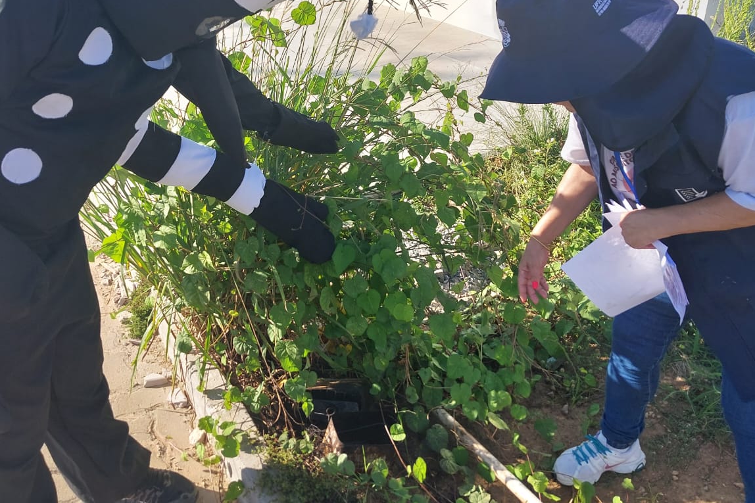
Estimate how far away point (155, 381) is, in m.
2.344
